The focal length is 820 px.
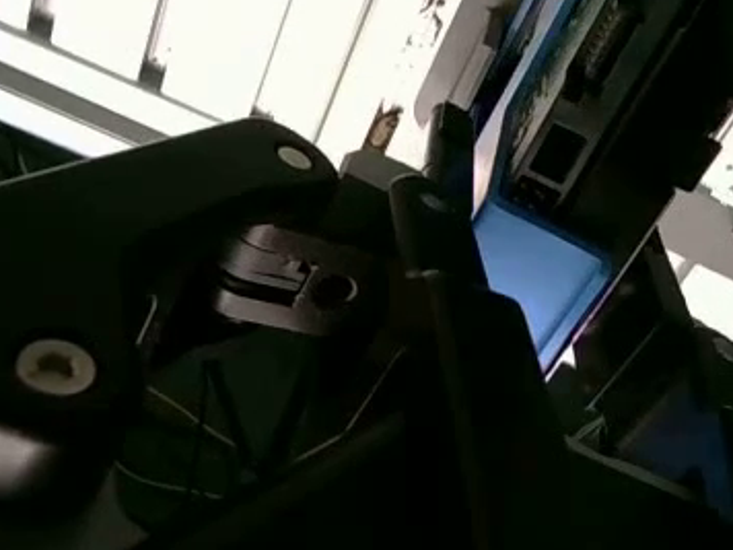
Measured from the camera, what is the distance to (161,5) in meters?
0.28

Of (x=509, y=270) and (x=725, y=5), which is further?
(x=509, y=270)

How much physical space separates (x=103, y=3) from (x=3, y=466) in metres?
0.24

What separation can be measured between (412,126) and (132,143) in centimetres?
10.2

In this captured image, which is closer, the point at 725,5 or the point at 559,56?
the point at 725,5

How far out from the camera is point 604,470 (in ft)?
0.29

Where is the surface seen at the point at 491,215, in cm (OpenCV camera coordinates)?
(1.8, -0.9, 11.7)

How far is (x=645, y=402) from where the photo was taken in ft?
0.39

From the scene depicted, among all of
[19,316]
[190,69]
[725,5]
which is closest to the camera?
[19,316]

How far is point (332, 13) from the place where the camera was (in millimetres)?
267

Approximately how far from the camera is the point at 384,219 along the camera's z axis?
0.375ft

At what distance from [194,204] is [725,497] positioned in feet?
0.22

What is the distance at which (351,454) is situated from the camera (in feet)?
0.26

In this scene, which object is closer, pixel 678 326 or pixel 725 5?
pixel 725 5

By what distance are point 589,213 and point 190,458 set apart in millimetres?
1513

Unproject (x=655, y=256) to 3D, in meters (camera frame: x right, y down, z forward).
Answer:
(0.051, -0.003, 0.139)

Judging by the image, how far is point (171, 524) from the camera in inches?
2.73

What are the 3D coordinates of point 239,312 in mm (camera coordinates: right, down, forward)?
(-16, 5, 105)

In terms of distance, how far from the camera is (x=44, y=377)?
7.0 cm

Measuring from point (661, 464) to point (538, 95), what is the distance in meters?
0.06

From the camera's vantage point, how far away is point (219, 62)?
28.3 cm

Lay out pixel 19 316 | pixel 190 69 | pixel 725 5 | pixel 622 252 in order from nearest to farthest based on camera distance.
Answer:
1. pixel 19 316
2. pixel 725 5
3. pixel 622 252
4. pixel 190 69

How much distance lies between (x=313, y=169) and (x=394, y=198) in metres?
0.01
